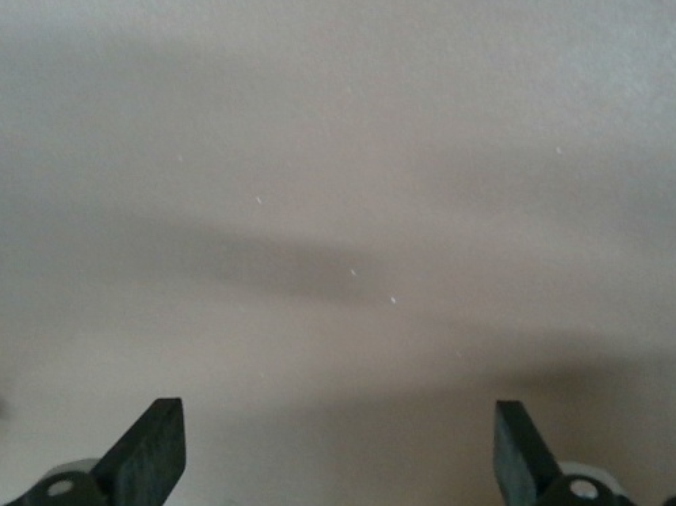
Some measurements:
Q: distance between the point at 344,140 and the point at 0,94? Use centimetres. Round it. 16cm
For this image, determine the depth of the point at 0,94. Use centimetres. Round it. 25cm
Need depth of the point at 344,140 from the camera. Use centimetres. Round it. 25cm
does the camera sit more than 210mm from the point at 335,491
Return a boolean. True
